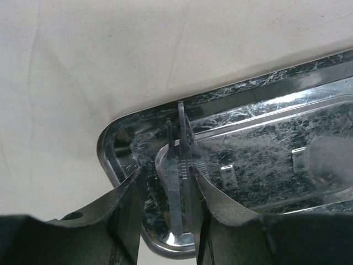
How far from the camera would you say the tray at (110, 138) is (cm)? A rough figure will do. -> About 17 centimeters.
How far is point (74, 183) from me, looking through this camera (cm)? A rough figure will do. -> About 19 centimeters.
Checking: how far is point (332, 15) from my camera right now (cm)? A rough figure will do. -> About 13 centimeters.
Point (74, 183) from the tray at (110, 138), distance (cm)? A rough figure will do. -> About 6 centimeters.
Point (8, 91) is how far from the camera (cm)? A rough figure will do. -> About 15 centimeters.
